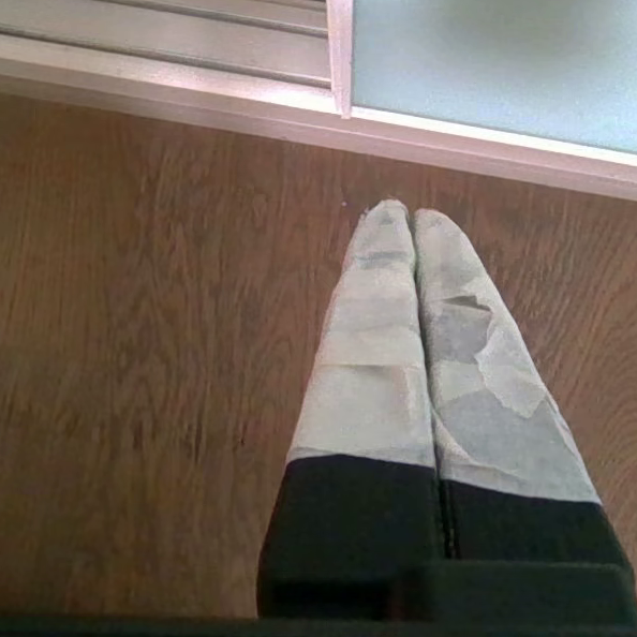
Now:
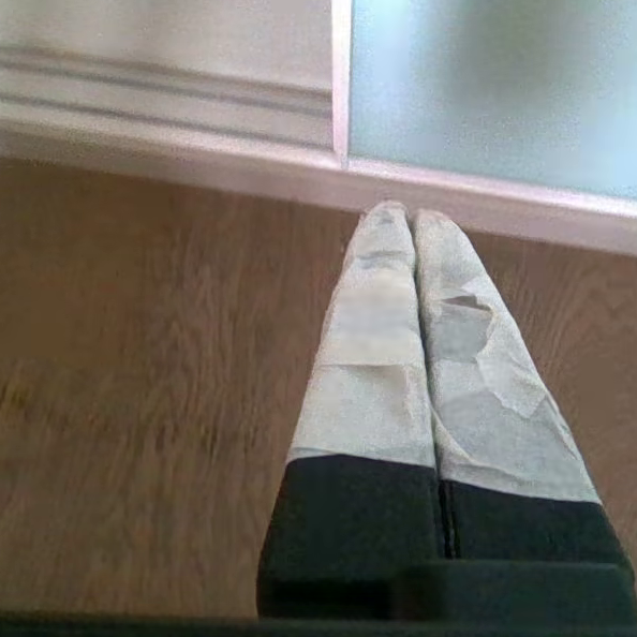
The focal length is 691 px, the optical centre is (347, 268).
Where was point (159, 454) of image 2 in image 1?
[138, 452]
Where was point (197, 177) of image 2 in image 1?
[162, 111]
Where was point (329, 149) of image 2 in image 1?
[327, 89]
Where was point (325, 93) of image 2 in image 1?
[321, 2]
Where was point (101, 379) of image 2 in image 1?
[65, 366]
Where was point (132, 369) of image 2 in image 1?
[100, 355]
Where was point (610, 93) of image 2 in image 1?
out of view
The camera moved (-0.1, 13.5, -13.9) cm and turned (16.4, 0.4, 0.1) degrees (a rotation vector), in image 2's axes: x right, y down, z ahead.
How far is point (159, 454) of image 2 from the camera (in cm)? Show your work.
In image 1: (138, 452)
Lens distortion: small
With the camera's turn undone = (138, 452) rotated by (-16.4, -0.4, -0.1) degrees = (105, 690)
Parallax in y = 690 - 454 = 236 px
Pixels from centre = 690 - 268 = 422 px
Depth = (focal length × move down - pixels from centre × move ahead) / parallax = (691 × 13.5 - 422 × (-13.9)) / 236 = (9328.5 - (-5865.8)) / 236 = 15194.3 / 236 = 64.4 cm
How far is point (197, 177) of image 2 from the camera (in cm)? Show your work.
In image 1: (162, 111)
Lens distortion: small
With the camera's turn undone = (162, 111) rotated by (-16.4, -0.4, -0.1) degrees = (161, 312)
Parallax in y = 312 - 177 = 135 px
Pixels from centre = 312 - 268 = 44 px
Depth = (focal length × move down - pixels from centre × move ahead) / parallax = (691 × 13.5 - 44 × (-13.9)) / 135 = (9328.5 - (-611.6)) / 135 = 9940.1 / 135 = 73.6 cm
